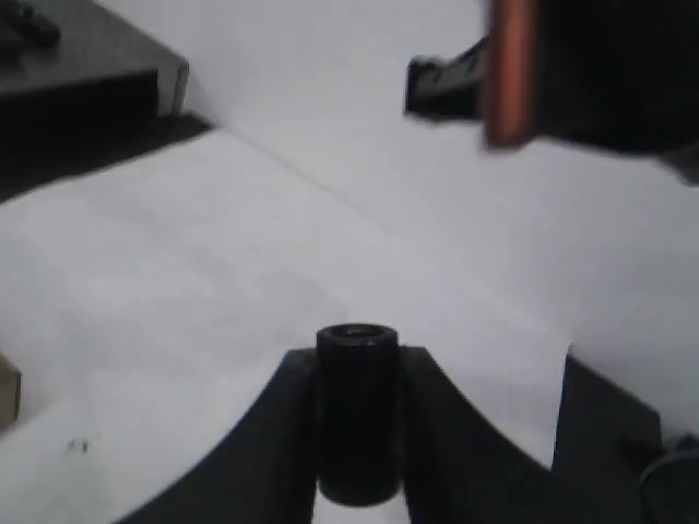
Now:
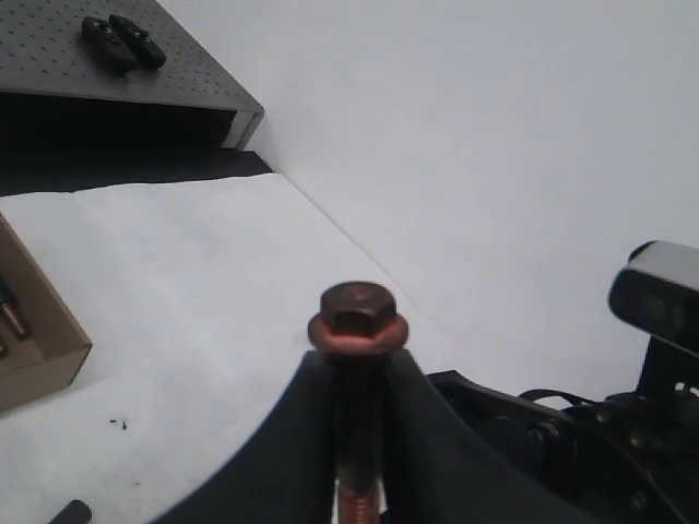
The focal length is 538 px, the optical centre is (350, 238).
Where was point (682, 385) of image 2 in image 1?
moved
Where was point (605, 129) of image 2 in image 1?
hidden
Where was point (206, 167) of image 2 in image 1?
[138, 139]
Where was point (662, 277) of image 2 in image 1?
moved
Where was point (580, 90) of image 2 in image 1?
out of view
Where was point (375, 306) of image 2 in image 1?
moved
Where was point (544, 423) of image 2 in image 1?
moved
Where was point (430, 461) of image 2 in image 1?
on the gripper
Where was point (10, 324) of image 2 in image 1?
out of view
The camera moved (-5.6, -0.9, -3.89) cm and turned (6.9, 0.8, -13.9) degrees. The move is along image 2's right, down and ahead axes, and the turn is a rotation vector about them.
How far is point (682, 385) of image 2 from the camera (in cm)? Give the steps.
Match in image 1: it moved, so can't triangulate
Depth by eye ≈ 21.7 cm
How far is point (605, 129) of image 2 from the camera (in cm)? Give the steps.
Match in image 1: hidden, so can't triangulate
Depth by eye ≈ 62.0 cm
